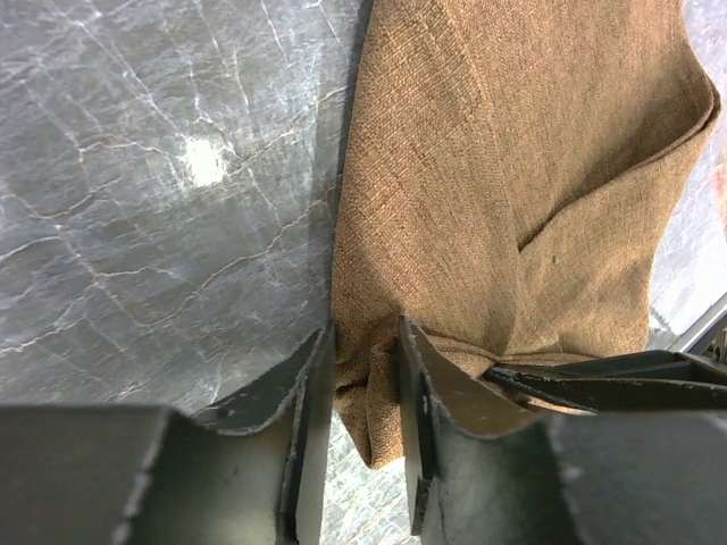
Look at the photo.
| nearer item, the surface at (77, 199) vs the napkin near (500, 148) | the surface at (77, 199) |
| camera depth of the surface at (273, 70) | 12 cm |
| depth reading for the surface at (8, 276) | 10 cm |
| camera depth of the surface at (452, 394) | 8 cm |
